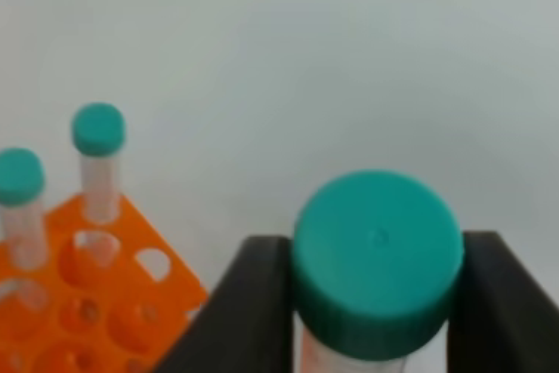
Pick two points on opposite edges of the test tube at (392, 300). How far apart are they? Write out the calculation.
True span ~ 1.9 cm
Endpoints: (296, 300), (451, 300)
Span in the image = 451 - 296 = 155 px
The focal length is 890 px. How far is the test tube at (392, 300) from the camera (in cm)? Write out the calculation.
Distance = focal length * true span / span in the image = 890 * 1.9 / 155 = 10.9 cm
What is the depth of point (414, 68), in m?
0.553
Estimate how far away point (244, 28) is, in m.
0.545
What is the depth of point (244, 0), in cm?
56.1
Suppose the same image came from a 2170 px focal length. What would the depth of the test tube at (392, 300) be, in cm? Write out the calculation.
Distance = focal length * true span / span in the image = 2170 * 1.9 / 155 = 26.6 cm
